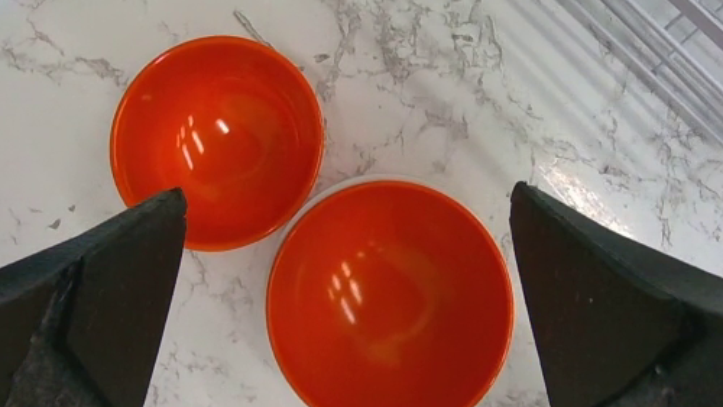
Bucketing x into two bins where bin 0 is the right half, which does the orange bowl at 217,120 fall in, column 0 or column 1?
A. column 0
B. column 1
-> B. column 1
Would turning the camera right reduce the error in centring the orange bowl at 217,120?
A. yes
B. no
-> B. no
